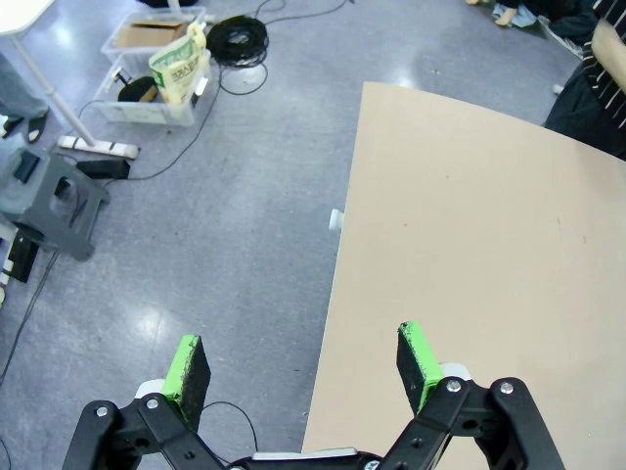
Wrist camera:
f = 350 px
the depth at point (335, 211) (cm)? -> The camera is 132.8 centimeters from point (335, 211).
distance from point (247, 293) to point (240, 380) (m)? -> ~0.329 meters
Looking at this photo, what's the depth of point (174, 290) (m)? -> Maybe 1.321 meters.
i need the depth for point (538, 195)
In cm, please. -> I'd say 44.9 centimeters.
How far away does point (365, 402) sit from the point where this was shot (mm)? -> It's 367 millimeters away.
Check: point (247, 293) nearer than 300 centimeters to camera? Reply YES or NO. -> YES.
